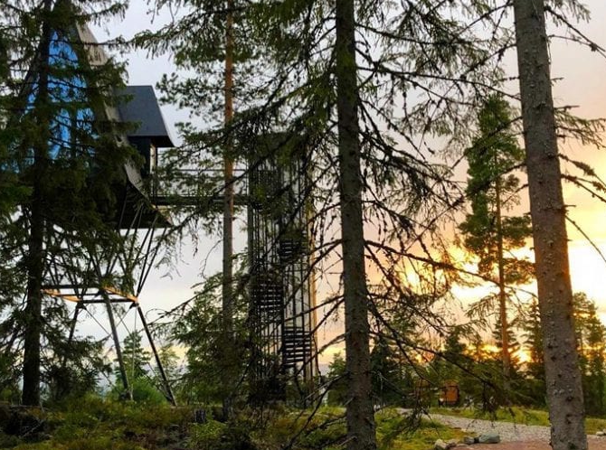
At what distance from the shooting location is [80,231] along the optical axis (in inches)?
494

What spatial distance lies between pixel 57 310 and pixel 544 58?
35.9 feet

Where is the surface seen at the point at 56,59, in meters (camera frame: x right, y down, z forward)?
(-5.59, -3.77, 13.14)

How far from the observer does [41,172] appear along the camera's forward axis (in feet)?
40.4

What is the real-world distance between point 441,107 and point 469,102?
30 cm

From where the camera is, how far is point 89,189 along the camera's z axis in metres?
13.2

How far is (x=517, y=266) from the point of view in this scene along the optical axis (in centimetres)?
713

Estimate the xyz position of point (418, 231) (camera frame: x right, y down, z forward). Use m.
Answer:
(1.24, 0.07, 6.11)

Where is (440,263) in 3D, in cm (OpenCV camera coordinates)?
(137, 38, 566)

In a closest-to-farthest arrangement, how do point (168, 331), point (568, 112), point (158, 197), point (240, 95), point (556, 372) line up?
point (556, 372) < point (568, 112) < point (168, 331) < point (240, 95) < point (158, 197)

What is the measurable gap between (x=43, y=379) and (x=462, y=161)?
10.3 m

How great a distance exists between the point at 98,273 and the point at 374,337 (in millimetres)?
9159

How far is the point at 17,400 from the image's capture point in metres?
12.5

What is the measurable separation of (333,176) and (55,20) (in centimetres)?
974

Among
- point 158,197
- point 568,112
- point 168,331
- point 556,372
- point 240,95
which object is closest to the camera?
point 556,372

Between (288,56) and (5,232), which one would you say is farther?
(5,232)

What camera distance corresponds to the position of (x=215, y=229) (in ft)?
35.2

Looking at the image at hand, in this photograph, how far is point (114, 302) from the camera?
1559 cm

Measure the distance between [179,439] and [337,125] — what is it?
6624mm

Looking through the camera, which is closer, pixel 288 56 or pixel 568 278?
pixel 568 278

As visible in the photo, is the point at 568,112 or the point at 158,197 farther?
the point at 158,197

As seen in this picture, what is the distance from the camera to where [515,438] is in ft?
38.3

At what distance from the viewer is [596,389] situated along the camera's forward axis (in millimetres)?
36293
